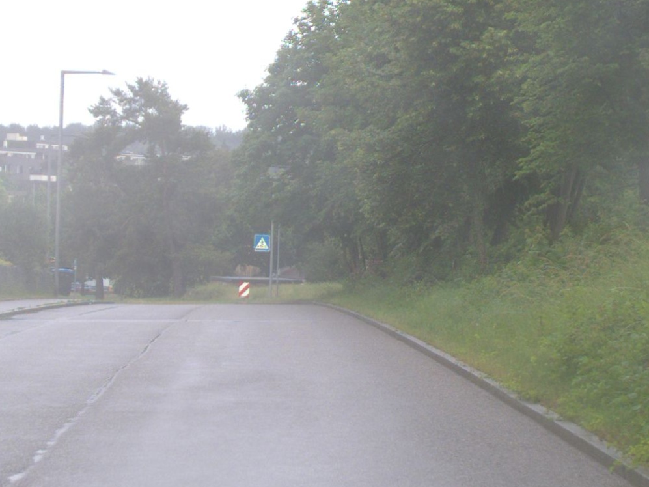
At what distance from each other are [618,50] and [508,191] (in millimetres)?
13472

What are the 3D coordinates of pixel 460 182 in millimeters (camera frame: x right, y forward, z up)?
(2958, 48728, 1324)

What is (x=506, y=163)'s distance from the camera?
55197mm

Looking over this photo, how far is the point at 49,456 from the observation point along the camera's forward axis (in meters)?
15.1

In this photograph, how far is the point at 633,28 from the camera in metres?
36.8

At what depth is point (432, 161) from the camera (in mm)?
48646

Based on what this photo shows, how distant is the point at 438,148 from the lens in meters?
48.4

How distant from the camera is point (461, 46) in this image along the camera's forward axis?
47.1 metres

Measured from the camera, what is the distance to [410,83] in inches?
1863

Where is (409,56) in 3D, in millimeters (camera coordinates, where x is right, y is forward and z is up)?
(2202, 58045, 4815)

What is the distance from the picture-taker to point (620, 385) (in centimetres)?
1730

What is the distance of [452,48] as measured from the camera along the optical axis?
47239 mm

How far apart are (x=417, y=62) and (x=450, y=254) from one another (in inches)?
410

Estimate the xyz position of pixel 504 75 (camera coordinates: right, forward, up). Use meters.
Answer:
(3.68, 45.95, 3.44)
